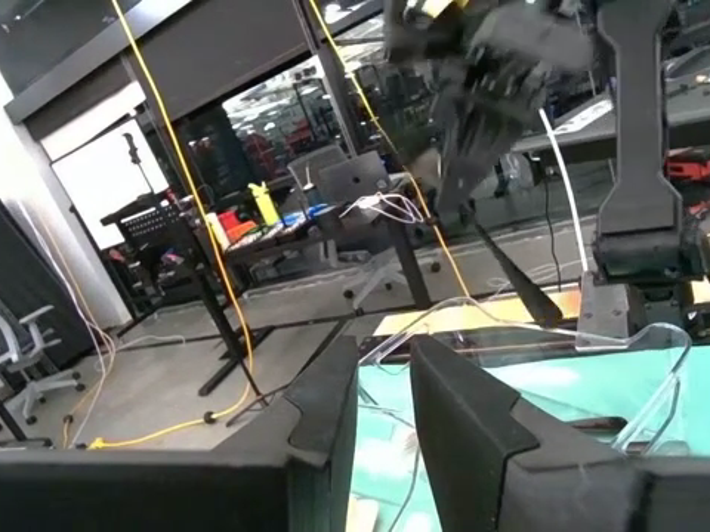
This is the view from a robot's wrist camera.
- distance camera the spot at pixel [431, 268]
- 3.13 meters.
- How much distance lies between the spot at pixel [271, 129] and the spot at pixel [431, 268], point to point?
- Estimated: 1.61 meters.
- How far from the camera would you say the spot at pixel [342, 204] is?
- 2.20 meters.
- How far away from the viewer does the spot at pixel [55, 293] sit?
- I'd say 3.79 meters.
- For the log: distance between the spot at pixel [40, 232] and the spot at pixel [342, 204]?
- Best guess: 3.08 meters.
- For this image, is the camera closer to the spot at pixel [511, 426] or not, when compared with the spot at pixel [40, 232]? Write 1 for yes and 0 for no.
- 1
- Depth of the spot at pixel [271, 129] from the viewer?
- 3.61 meters from the camera.
